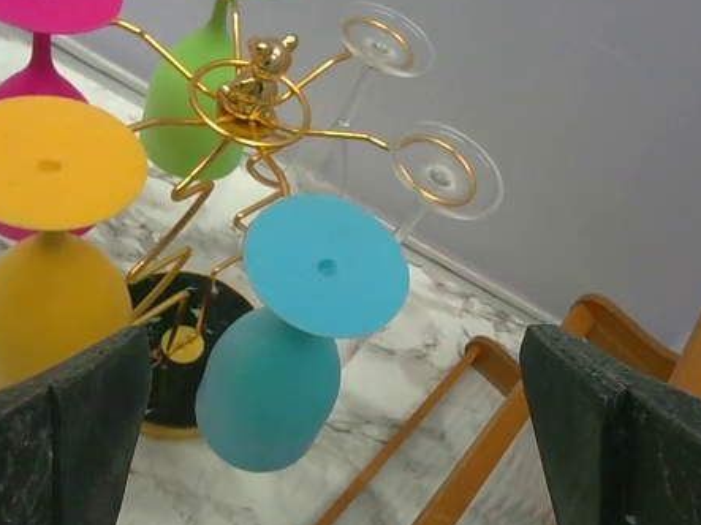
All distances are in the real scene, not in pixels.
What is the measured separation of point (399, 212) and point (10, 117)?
1.683 ft

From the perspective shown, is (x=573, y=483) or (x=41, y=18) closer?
(x=573, y=483)

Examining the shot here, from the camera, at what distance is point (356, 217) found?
294mm

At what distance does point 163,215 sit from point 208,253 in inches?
2.43

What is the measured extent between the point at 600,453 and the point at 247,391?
9.88 inches

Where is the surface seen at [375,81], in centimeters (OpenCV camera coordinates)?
(2.6, -18.4, 63.2)

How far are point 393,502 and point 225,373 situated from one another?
270mm

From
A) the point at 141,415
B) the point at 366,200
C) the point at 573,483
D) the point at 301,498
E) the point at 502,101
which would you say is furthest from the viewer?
the point at 366,200

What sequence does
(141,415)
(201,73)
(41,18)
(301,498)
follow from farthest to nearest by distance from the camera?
(301,498)
(201,73)
(41,18)
(141,415)

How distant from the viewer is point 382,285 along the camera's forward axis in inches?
10.83

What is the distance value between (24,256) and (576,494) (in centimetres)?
27.4

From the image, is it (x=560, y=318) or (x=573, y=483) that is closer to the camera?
(x=573, y=483)

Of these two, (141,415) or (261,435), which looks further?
(261,435)

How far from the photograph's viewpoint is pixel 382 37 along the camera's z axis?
15.82 inches

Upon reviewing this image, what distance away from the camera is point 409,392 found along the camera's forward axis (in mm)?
613

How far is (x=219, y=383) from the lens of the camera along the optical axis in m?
0.35

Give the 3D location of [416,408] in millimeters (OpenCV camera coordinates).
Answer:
(62, 136, 579)

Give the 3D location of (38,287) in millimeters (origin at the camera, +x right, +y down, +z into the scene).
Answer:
(-149, 12, 299)

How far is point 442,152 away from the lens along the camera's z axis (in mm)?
351

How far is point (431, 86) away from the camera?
61.2 cm

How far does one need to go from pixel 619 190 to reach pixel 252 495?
446 millimetres

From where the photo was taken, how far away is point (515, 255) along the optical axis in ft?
2.34

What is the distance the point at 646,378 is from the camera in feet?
0.34
